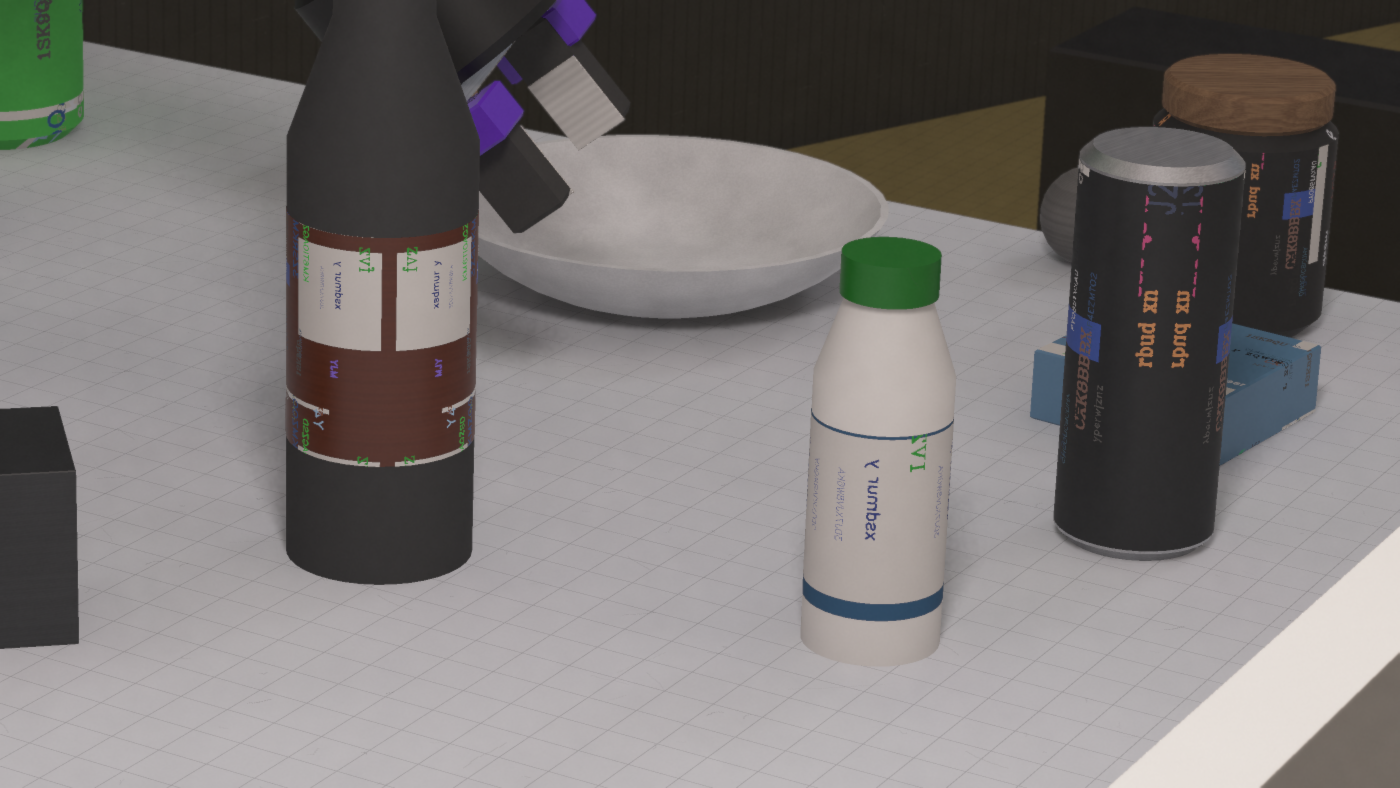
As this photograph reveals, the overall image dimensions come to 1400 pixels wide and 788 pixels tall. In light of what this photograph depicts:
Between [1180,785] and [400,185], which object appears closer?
[1180,785]

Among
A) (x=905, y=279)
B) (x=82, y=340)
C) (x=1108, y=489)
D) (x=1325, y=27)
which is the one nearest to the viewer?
(x=905, y=279)

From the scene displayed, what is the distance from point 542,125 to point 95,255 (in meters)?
3.150

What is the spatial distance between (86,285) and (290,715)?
15.72 inches

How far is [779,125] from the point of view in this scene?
16.245 ft

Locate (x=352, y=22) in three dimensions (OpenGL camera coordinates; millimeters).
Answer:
(-106, 113, -1220)

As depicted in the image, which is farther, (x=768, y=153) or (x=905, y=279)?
(x=768, y=153)

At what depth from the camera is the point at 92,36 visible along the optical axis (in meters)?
4.261

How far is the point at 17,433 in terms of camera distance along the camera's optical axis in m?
1.222

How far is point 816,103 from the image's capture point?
4.982 m

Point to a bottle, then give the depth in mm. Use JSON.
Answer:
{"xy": [879, 462], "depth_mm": 1198}

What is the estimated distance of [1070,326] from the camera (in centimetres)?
129.9

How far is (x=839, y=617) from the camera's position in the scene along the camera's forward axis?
47.95 inches

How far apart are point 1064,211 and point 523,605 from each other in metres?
0.403

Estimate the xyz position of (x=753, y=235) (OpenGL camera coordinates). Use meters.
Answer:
(0.021, 0.063, -1.593)

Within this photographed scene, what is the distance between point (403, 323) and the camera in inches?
48.71

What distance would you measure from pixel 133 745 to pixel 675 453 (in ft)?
0.960

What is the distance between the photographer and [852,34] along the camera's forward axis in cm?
498.7
